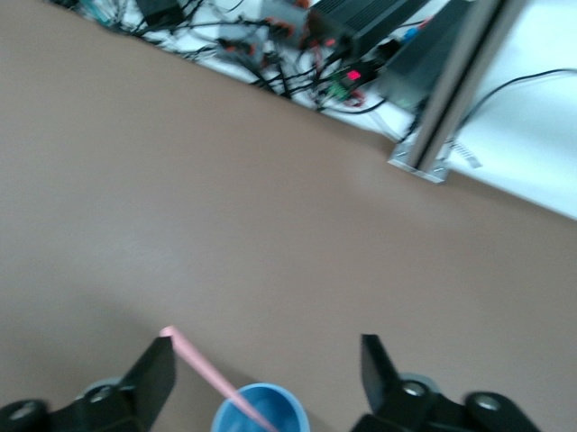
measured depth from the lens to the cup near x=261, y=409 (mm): 348
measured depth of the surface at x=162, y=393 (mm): 136
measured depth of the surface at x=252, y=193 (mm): 502
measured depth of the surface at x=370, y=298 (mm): 434
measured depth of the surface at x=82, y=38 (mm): 658
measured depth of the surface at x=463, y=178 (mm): 507
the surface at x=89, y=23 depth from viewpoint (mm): 676
